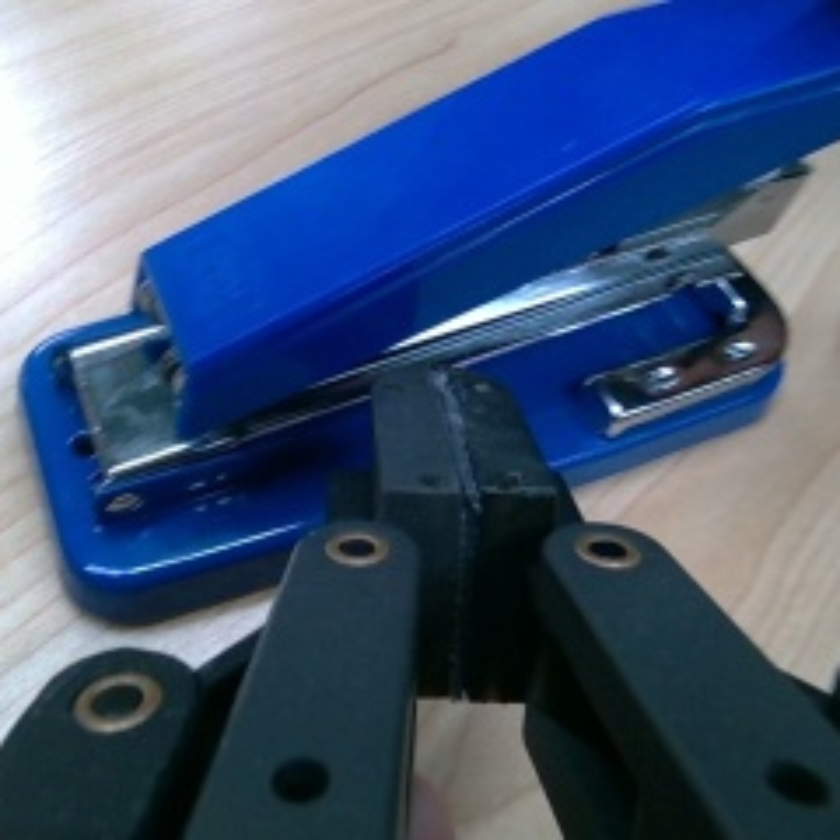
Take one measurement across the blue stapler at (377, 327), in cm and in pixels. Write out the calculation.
True size ≈ 12.8 cm
Opposite edges: (38, 450), (805, 174)
Apparent size = √((805 − 38)² + (450 − 174)²) = 815 px
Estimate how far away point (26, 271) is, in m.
0.145
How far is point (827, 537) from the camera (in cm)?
13.1
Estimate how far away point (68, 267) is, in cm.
14.7
